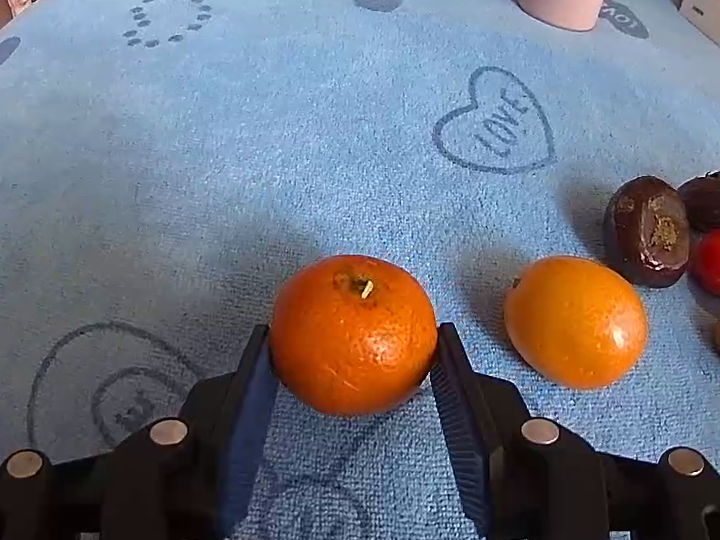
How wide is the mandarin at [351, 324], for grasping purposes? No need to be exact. 4 cm
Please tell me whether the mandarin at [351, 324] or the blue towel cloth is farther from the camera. the blue towel cloth
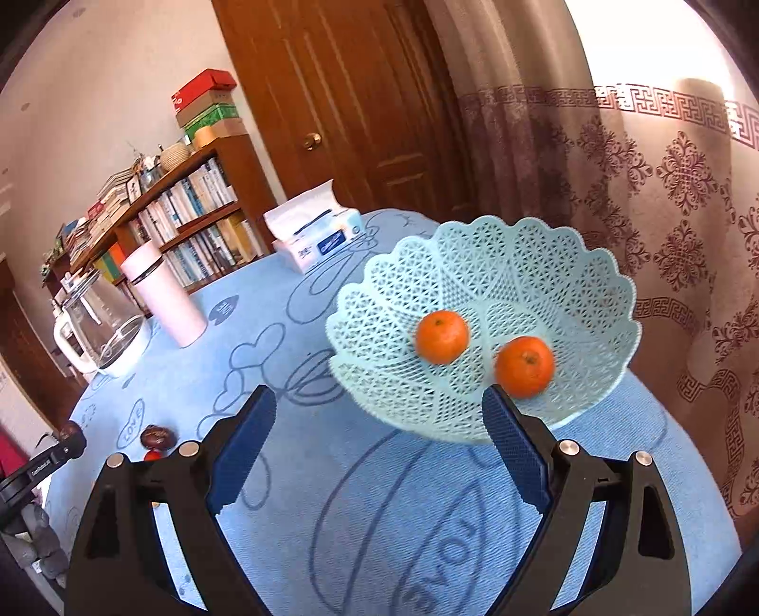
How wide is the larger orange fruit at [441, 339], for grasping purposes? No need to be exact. 4 cm
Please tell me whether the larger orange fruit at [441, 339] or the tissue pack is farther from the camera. the tissue pack
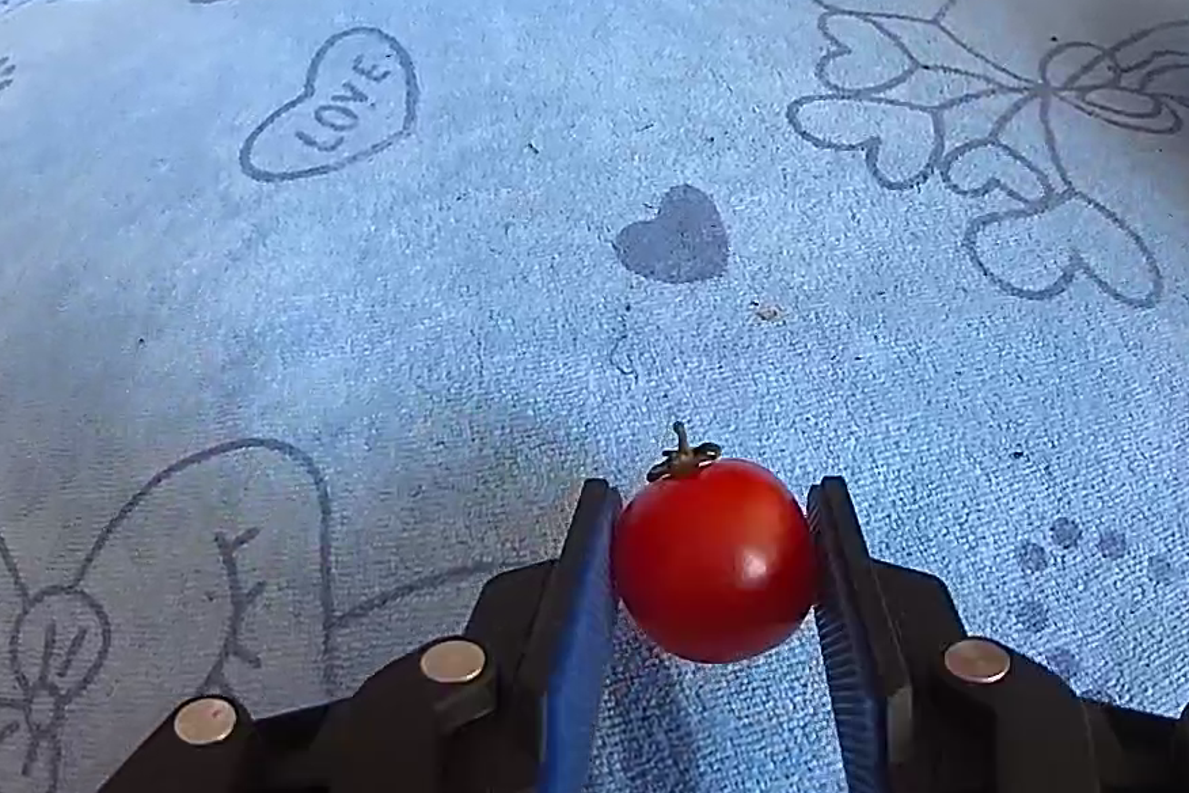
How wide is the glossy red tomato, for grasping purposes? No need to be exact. 3 cm
